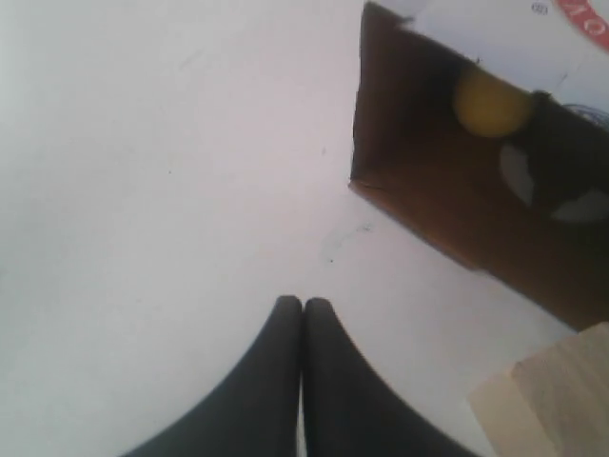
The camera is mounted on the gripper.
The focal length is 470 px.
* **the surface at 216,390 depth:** 76 mm
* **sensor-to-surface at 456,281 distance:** 304 mm
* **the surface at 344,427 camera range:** 65 mm
